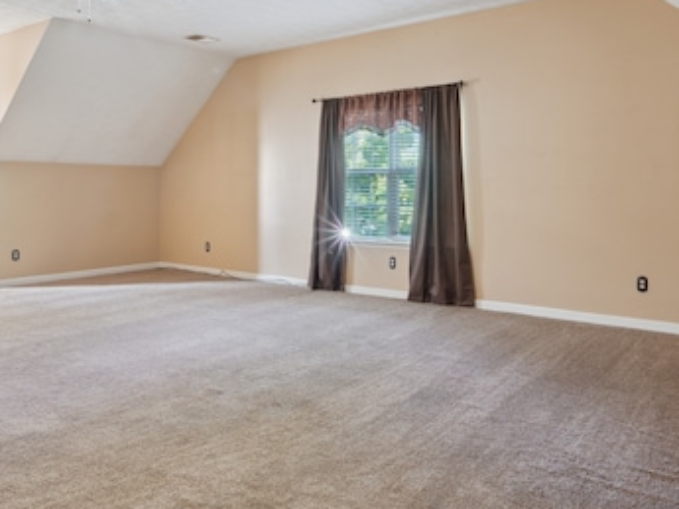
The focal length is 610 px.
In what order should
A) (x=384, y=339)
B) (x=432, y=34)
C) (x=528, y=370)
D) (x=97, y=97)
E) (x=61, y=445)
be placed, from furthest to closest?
(x=97, y=97)
(x=432, y=34)
(x=384, y=339)
(x=528, y=370)
(x=61, y=445)

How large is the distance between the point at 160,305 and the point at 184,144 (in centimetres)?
301

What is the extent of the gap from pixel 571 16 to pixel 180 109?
15.9 ft

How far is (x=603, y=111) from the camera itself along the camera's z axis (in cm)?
494

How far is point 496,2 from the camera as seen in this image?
5214mm

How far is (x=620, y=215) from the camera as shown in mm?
4959

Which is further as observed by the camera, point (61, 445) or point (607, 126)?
point (607, 126)

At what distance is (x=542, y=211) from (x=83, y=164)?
5614 mm

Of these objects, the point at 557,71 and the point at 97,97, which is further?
the point at 97,97

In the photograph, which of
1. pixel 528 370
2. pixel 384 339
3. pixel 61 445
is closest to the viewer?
pixel 61 445

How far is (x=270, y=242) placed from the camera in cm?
737

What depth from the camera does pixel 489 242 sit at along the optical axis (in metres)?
5.67

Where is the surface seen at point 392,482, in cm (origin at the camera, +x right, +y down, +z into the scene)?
(21, 90, 255)

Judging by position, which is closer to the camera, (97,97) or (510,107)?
(510,107)

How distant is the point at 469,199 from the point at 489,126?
702 mm

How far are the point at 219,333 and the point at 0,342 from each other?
5.15ft

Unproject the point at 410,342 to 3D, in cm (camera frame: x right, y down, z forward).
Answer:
(53, 64, 461)

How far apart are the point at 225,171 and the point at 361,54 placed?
2.46 m

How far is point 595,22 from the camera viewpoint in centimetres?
487

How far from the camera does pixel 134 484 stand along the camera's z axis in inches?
99.5

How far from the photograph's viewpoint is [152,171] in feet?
28.0

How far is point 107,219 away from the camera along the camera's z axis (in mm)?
8063

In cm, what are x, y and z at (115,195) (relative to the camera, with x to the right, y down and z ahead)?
(-297, -81, 812)
